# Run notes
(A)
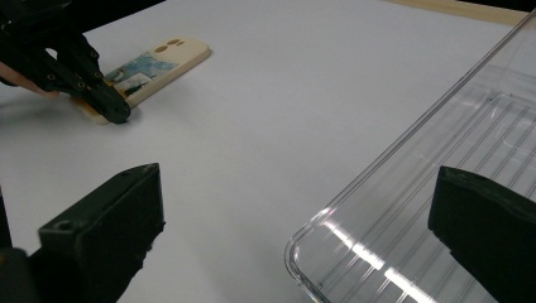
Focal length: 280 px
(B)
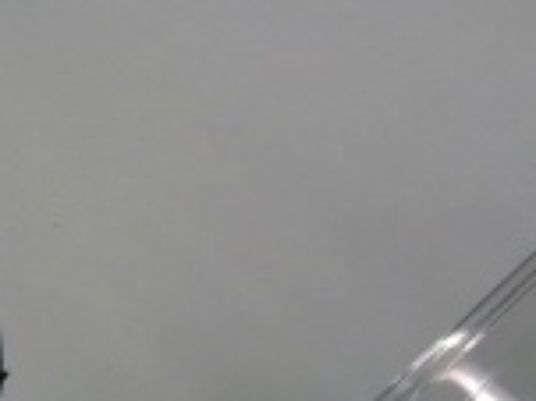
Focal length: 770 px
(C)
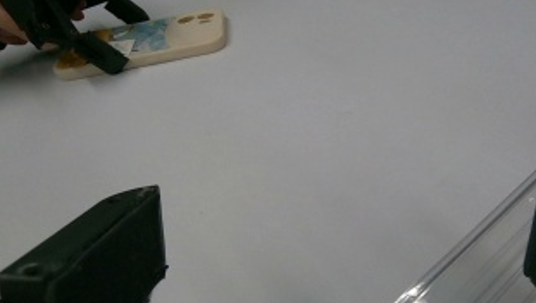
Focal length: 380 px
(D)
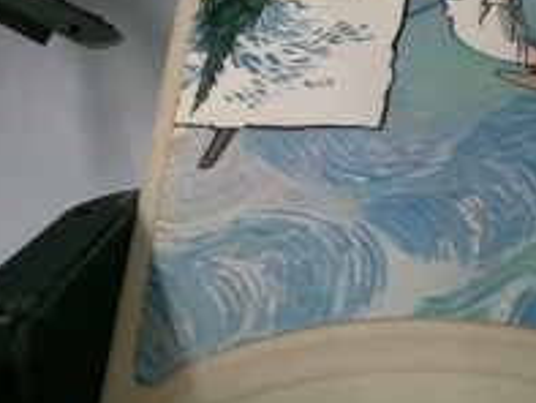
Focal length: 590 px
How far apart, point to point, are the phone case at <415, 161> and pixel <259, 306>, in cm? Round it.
3 cm

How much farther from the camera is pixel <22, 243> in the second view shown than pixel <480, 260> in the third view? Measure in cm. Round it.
7 cm

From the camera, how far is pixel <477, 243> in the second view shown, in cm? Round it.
21 cm

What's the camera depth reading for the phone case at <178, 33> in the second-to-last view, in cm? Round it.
40 cm

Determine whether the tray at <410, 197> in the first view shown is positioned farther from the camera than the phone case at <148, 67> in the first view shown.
nope

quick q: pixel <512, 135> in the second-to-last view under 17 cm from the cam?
nope

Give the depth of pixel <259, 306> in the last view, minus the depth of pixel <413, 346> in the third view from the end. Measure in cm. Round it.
-11 cm

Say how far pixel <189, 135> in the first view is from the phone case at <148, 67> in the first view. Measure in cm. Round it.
14 cm

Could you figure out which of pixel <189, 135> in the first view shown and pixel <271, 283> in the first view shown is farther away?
pixel <189, 135> in the first view shown

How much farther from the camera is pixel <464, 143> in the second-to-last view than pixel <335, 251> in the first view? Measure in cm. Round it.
6 cm

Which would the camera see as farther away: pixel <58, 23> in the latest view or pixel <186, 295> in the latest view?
pixel <58, 23> in the latest view

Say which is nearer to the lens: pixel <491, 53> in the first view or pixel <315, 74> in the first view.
pixel <491, 53> in the first view

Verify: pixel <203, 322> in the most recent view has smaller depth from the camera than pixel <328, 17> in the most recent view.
yep

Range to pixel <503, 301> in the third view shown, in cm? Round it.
16 cm

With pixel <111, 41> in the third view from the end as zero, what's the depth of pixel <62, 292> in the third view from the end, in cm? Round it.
-7 cm

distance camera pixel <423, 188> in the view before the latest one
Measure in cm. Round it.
21 cm

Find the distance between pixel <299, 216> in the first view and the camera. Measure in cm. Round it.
19 cm

